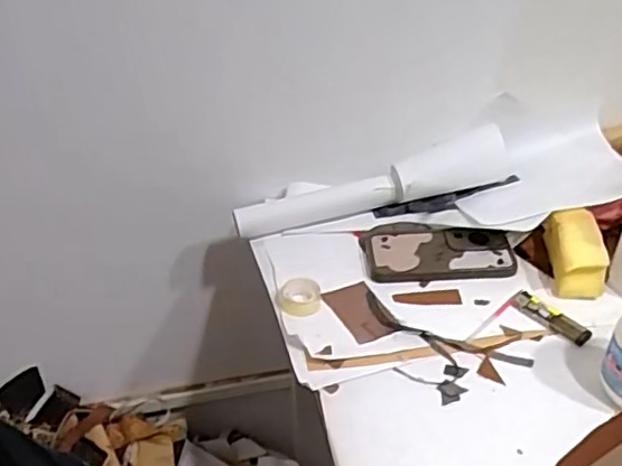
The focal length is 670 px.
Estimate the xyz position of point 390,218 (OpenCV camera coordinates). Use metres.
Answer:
(0.101, -0.017, 0.842)

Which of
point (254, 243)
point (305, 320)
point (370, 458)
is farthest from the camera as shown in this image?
point (254, 243)

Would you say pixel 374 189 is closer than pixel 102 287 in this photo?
Yes

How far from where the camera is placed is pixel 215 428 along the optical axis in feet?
3.58

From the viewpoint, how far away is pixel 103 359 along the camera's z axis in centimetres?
97.1

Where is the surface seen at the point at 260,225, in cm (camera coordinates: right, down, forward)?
(-6.2, -0.8, 81.7)

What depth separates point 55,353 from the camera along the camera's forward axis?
949 millimetres

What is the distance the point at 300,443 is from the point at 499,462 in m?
0.62

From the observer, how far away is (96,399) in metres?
1.00

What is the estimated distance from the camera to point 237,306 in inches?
38.04

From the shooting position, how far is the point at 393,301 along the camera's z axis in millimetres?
711

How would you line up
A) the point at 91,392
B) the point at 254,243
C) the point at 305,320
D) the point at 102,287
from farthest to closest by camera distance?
the point at 91,392 > the point at 102,287 > the point at 254,243 > the point at 305,320

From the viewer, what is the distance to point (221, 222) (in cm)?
89.4

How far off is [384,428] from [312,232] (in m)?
0.31

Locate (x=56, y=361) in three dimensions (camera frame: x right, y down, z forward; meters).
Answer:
(-0.366, 0.186, 0.956)

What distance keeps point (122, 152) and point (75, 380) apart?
15.95 inches

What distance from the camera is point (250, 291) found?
3.127 ft

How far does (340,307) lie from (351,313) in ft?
0.06

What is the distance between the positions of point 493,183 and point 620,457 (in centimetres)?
66.8

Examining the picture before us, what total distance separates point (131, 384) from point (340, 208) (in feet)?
1.46

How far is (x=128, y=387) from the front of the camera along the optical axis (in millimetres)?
1010

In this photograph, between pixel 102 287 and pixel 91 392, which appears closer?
pixel 102 287

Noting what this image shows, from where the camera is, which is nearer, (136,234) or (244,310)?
(136,234)
